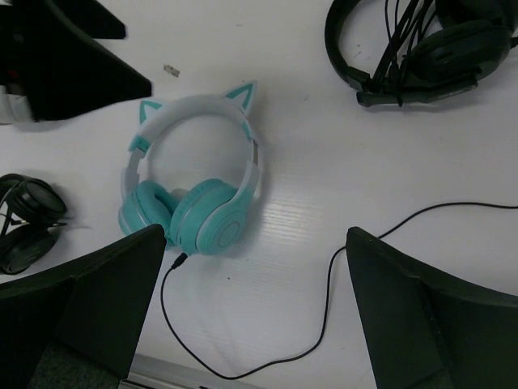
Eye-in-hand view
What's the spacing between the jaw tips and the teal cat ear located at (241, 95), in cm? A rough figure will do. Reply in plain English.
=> The straight-line distance between the gripper tips and the teal cat ear located at (241, 95) is 28 cm.
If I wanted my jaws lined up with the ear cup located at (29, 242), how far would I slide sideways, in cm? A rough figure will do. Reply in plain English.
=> The off-center distance of the ear cup located at (29, 242) from the gripper centerline is 31 cm left.
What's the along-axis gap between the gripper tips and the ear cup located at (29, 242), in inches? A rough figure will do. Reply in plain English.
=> In the gripper's forward direction, the gap from the tips to the ear cup located at (29, 242) measures 5 in.
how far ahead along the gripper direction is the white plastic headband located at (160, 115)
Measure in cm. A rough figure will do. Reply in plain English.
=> Only counting the approach direction, the white plastic headband located at (160, 115) is forward of the fingertip plane by 27 cm.
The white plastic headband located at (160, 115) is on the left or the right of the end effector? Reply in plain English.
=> Horizontally, the white plastic headband located at (160, 115) is offset from the gripper to the left.
